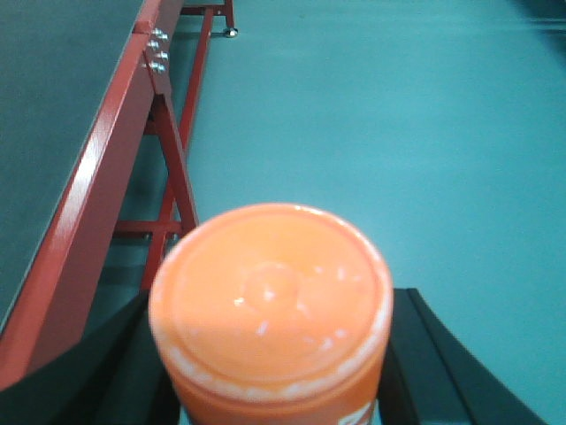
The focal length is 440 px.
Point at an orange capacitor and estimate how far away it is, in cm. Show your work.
Position in the image: (270, 297)
Edge pixels: (149, 314), (392, 314)
Span in pixels = 392 - 149 = 243 px
Actual span ≈ 5.2 cm
Distance from the camera = focal length · actual span / span in pixels = 440 · 5.2 / 243 = 9.4 cm
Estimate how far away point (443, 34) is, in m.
2.268
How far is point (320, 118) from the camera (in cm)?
183.4
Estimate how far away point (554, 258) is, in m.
1.372
